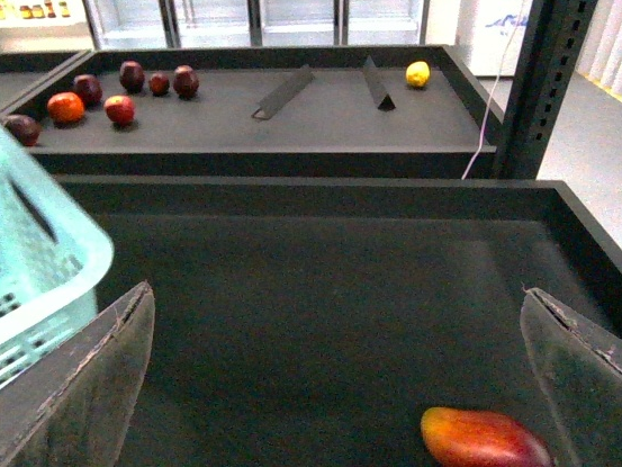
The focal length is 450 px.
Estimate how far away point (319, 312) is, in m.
0.626
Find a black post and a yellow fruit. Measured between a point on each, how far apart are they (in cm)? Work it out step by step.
Black post: at (535, 51), depth: about 70.6 cm
Yellow fruit: at (420, 72), depth: about 132.6 cm
Gap across the image: about 14.6 cm
Depth gap = 132.6 - 70.6 = 62.0 cm
Total distance = sqrt(gap across the image^2 + depth gap^2) = sqrt(14.6^2 + 62.0^2) = 63.7 cm
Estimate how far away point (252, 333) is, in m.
0.595
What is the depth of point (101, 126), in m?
1.163
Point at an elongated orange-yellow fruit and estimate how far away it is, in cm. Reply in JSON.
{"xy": [484, 437], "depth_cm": 42.8}
